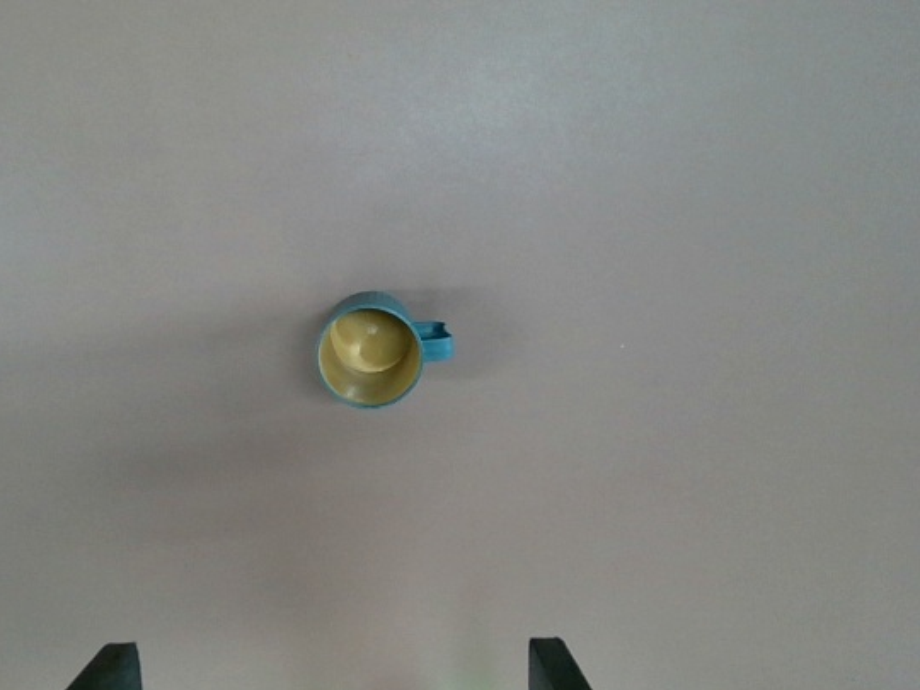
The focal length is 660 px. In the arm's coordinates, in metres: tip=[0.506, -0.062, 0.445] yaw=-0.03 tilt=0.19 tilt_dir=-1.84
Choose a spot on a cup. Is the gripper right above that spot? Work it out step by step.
Cup: at (375, 351)
Where the gripper would land: (383, 331)
Offset right in the image ≈ -0.007 m
Offset up in the image ≈ -0.017 m
Image right, in the arm's axes = (cos(yaw), sin(yaw)) = (cos(-0.03), sin(-0.03)) = (1.000, -0.030)
Image up, in the arm's axes = (-sin(yaw), cos(yaw)) = (0.030, 1.000)
Move = offset right × image right + offset up × image up = -0.007 × (1.000, -0.030) + (-0.017) × (0.030, 1.000) = (-0.008, -0.017) m
Target = tip + move = (0.506, -0.062) + (-0.008, -0.017) = (0.498, -0.079) m
Length of the move = √((-0.008)² + (-0.017)²) = 0.019 m
Lined up (within 0.02 m)? 0.019 < 0.02, so yes
